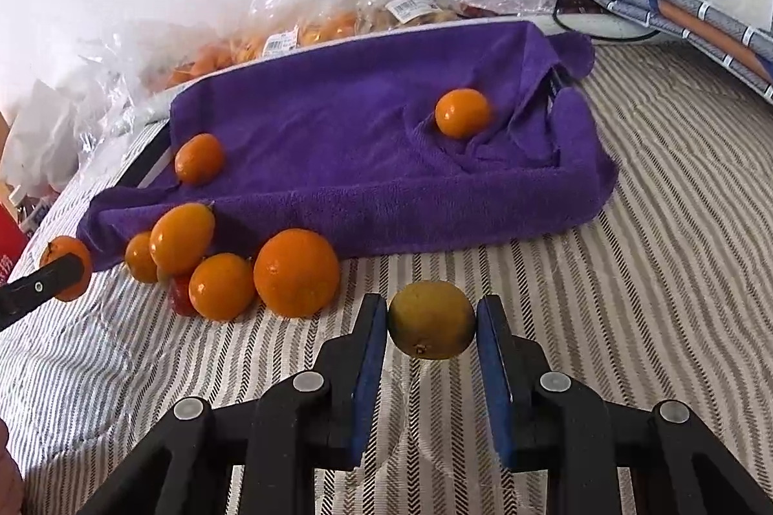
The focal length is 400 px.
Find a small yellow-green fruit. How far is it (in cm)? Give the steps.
Position in the image: (432, 319)
Opposite edges: (388, 320), (475, 320)
Size in the image = 475 - 388 = 87 px
Real size ≈ 2.5 cm
Depth = focal length × real size / size in the image = 400 × 2.5 / 87 = 11.5 cm
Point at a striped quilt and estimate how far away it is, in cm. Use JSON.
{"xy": [715, 283], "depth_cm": 14.7}
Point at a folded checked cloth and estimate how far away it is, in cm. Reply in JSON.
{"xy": [748, 50], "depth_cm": 21.4}
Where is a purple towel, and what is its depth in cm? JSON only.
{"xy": [347, 127], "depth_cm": 28.2}
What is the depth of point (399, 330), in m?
0.109
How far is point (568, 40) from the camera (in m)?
0.295
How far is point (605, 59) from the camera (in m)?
0.319
